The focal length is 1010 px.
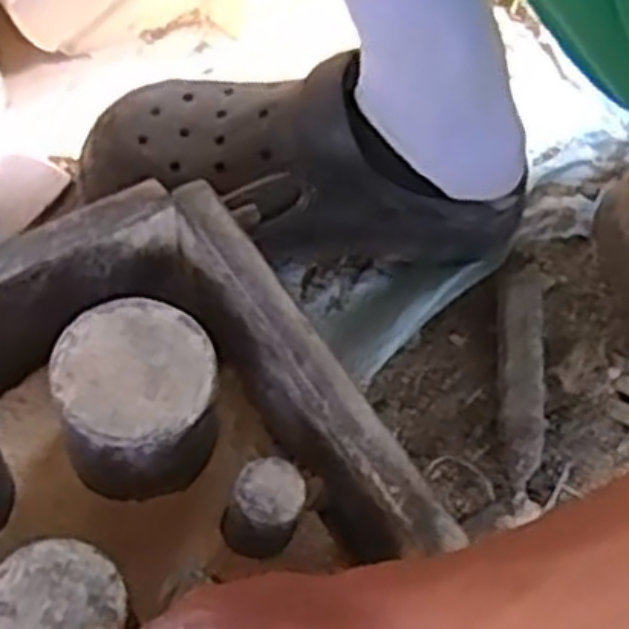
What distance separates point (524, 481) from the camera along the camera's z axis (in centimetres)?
56.1

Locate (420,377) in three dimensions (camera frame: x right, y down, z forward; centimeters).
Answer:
(6.4, 3.9, 61.3)

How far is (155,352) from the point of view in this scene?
1.503ft

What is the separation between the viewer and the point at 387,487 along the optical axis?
43.2 cm

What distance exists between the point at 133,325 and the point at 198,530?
0.105m

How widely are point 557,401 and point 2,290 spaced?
32.3 centimetres

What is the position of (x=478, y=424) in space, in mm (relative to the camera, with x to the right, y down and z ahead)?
(96, 65, 591)

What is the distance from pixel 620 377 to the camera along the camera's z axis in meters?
0.612

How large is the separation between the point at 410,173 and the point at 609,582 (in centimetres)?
33.3

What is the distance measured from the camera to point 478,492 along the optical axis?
567mm

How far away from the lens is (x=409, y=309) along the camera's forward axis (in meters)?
0.621

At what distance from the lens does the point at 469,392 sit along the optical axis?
0.604 metres

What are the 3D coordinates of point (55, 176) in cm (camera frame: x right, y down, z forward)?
(-16.3, -8.5, 64.9)

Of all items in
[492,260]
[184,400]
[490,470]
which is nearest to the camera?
[184,400]

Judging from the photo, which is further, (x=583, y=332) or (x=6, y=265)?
(x=583, y=332)

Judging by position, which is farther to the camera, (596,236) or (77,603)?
(596,236)

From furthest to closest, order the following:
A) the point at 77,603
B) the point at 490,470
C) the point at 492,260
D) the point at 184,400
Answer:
the point at 492,260 → the point at 490,470 → the point at 184,400 → the point at 77,603

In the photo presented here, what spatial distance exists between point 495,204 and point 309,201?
11.7cm

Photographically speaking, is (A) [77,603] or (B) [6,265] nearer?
(A) [77,603]

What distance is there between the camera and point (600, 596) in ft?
0.969

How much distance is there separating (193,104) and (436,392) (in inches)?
8.77

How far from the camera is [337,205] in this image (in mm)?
587

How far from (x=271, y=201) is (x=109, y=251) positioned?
118 millimetres
